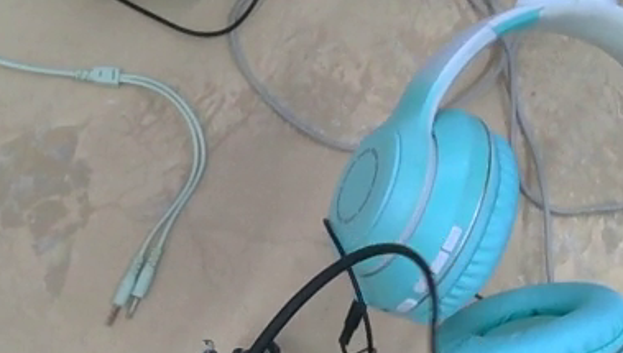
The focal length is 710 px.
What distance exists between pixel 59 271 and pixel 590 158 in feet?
1.317

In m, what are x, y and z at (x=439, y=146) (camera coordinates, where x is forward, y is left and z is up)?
(0.281, -0.049, 0.011)

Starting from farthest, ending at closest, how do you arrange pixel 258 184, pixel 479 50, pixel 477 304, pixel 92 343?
pixel 258 184 > pixel 92 343 > pixel 477 304 > pixel 479 50

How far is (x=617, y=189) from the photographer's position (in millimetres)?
555

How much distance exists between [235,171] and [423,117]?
0.747 ft

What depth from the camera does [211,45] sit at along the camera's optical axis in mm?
521

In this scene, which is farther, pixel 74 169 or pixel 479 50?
pixel 74 169

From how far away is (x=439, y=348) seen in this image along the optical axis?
0.314 m

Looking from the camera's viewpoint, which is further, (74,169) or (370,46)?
(370,46)

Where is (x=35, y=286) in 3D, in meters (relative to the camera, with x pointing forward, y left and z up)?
(0.432, 0.174, -0.069)

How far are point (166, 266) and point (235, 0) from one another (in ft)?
0.686

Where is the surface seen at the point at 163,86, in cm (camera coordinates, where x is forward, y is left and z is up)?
(49.1, 10.3, 6.1)

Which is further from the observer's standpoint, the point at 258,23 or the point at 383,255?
the point at 258,23

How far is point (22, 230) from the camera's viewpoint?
0.443 metres

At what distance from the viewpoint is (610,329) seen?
29.2 centimetres

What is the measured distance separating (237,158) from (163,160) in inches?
2.00

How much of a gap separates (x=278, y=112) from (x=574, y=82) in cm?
24.5

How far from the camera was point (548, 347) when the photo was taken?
0.937 feet

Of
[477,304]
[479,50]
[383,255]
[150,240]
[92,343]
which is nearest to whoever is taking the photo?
[383,255]

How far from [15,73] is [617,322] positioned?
1.313 ft

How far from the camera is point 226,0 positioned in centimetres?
53.6

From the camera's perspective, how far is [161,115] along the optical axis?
1.618ft

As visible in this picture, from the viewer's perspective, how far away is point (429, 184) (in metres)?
0.273
